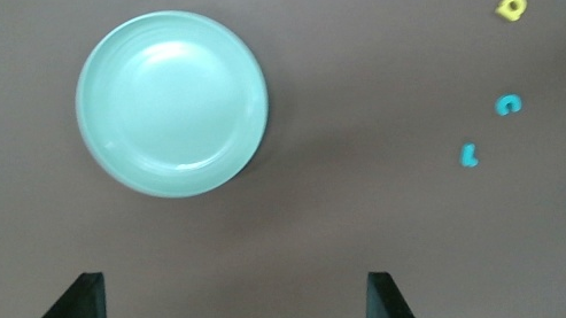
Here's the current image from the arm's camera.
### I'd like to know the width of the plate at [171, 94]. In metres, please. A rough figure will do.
0.20 m

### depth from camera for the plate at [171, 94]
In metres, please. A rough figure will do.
0.49 m

